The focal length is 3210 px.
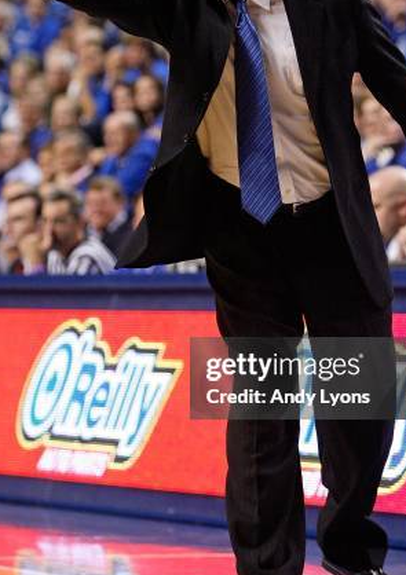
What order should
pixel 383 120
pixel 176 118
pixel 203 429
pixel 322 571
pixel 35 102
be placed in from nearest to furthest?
pixel 176 118
pixel 322 571
pixel 203 429
pixel 383 120
pixel 35 102

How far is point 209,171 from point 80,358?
5.95 meters

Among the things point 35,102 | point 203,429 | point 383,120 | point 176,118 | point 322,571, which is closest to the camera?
point 176,118

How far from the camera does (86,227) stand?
18.9m

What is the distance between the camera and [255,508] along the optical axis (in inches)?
363

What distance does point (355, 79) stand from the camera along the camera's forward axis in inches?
764

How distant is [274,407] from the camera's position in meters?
9.26

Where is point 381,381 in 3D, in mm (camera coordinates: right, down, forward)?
(525, 277, 9438)

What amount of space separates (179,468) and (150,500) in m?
0.33

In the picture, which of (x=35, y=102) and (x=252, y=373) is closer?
(x=252, y=373)

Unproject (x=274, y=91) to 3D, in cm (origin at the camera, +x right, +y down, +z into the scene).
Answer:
(21, -57, 926)

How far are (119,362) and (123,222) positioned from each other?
3788 mm

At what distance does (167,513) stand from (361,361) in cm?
497

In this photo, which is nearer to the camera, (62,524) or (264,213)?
(264,213)

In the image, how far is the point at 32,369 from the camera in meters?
15.8

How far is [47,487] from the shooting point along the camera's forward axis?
50.7ft

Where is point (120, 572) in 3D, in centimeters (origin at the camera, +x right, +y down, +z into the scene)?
(-28, 98, 1108)

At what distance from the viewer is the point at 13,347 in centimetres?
1622

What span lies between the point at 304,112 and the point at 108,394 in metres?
5.82

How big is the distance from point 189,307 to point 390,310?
197 inches

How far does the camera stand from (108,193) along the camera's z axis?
18579 mm

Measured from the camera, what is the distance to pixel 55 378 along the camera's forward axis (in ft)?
50.9

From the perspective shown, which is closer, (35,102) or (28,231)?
(28,231)
